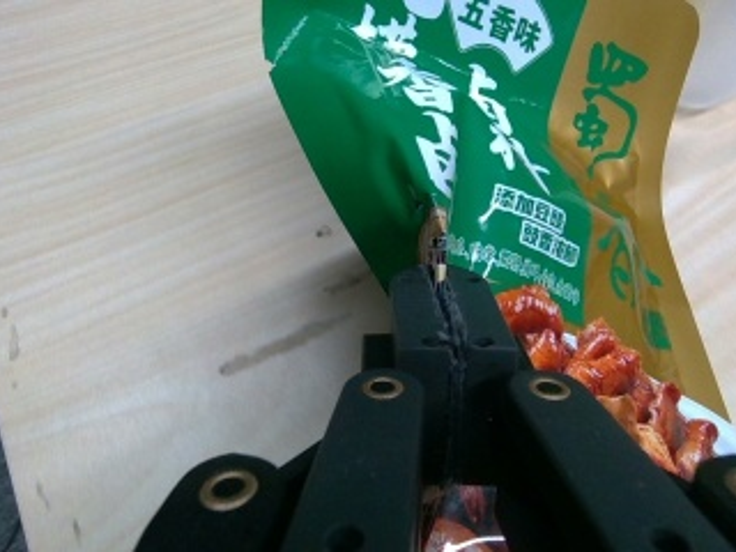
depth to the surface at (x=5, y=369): 16.6 centimeters
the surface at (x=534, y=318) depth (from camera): 12.1 centimeters
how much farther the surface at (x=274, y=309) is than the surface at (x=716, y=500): 12.5 centimeters
